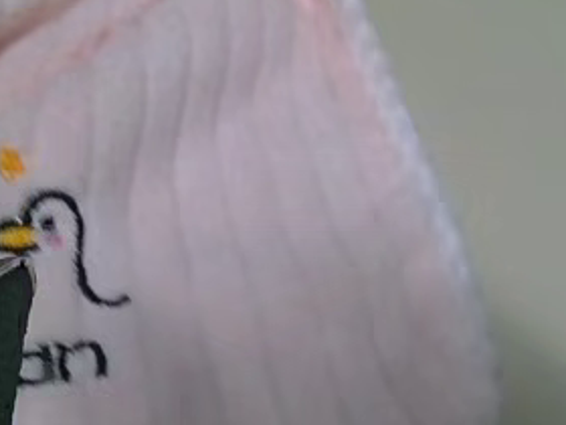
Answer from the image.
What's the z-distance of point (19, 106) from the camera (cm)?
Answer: 17.6 cm
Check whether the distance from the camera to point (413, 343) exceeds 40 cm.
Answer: Nope
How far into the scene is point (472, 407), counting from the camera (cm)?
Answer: 15.7 cm
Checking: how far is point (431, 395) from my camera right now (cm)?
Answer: 15.8 cm
